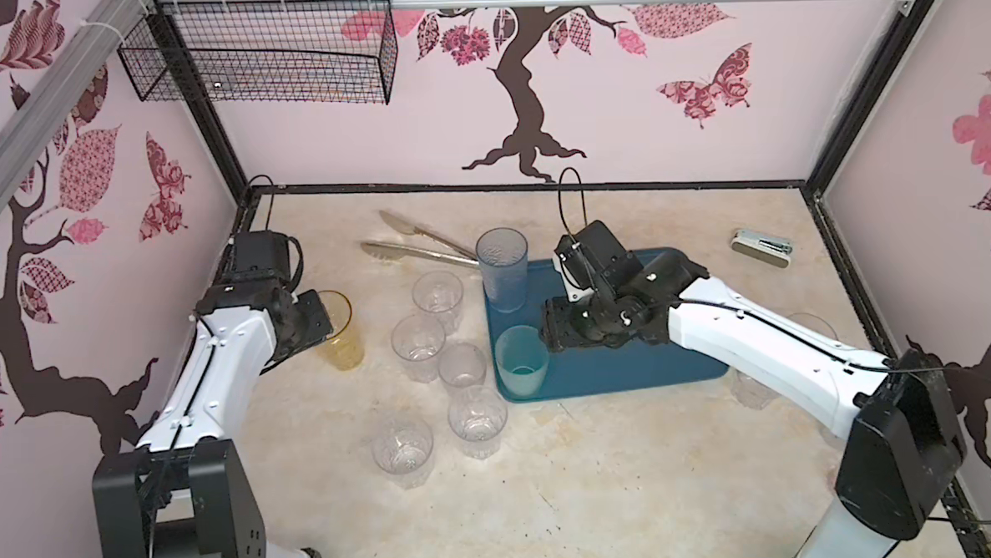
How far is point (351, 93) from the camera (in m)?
0.885
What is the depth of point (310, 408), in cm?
94.5
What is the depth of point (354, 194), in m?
1.251
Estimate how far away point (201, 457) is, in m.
0.431
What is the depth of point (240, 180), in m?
1.202
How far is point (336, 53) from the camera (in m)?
0.823
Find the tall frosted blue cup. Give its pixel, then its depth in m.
(503, 251), 1.012 m
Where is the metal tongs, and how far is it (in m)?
(427, 244), 1.137 m
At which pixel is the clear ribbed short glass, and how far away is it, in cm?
(402, 447), 88.6 cm
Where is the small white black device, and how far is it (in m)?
(776, 251), 1.107 m
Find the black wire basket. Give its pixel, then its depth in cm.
(331, 53), 82.2 cm
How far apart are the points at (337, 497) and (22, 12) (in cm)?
72.6
